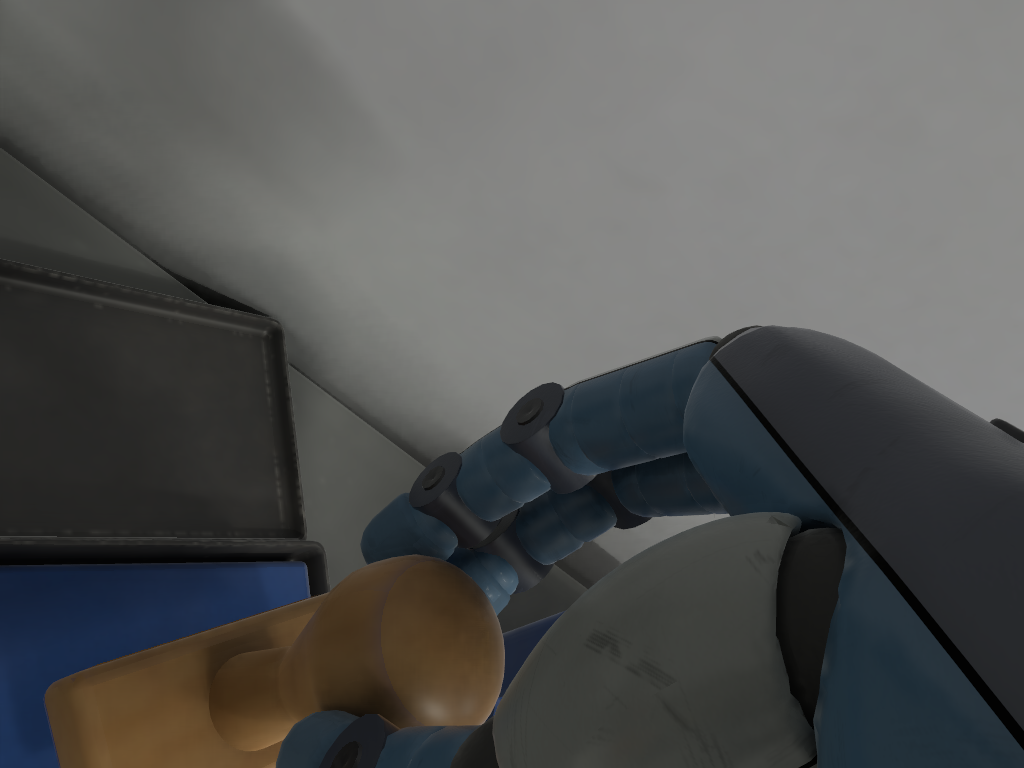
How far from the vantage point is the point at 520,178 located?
230mm

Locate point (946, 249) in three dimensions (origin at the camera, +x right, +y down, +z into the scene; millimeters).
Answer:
(107, -33, 225)

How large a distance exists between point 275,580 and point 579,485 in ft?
0.41

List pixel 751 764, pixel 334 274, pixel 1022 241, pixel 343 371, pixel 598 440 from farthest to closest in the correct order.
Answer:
pixel 343 371 > pixel 334 274 > pixel 1022 241 > pixel 598 440 > pixel 751 764

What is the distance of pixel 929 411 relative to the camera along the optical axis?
88mm

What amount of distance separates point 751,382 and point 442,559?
7.2cm

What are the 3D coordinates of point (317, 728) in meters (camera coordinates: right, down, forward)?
(-0.027, 0.048, 0.128)

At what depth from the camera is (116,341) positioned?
0.808ft

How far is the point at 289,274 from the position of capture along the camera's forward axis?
0.883 feet

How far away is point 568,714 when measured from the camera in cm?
8.4

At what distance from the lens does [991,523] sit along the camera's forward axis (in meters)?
0.07

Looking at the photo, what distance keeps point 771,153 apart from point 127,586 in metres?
0.18

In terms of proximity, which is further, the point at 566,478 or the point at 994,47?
the point at 994,47

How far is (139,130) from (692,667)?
0.709 feet

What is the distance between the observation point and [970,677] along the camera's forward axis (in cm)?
6.0

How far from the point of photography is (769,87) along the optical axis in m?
0.20

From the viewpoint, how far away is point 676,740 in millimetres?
78

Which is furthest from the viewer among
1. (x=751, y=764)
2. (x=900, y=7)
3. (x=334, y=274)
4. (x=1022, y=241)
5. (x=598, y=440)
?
(x=334, y=274)

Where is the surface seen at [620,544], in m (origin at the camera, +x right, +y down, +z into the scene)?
(0.041, 0.061, 0.348)

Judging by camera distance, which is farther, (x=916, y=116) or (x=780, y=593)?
(x=916, y=116)

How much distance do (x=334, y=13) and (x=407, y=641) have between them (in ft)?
0.47

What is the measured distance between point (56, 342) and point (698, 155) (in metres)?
0.17
